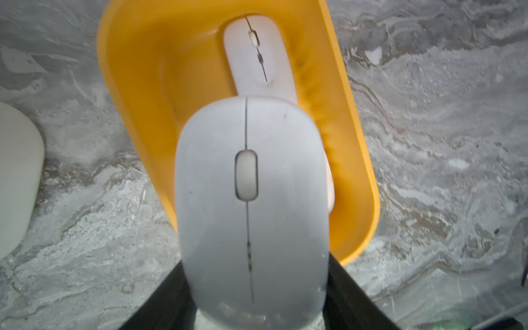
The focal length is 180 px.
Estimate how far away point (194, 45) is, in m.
0.184
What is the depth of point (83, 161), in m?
0.185
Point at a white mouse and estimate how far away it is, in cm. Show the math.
Pixel: (253, 44)
Edges: (231, 71), (287, 55)
Size in the image = √((287 − 231)² + (71 − 55)²) = 58 px
Physical size ≈ 6.0 cm
Depth = focal length × physical size / size in the image = 180 × 6.0 / 58 = 18.6 cm
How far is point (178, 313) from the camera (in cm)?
6.3
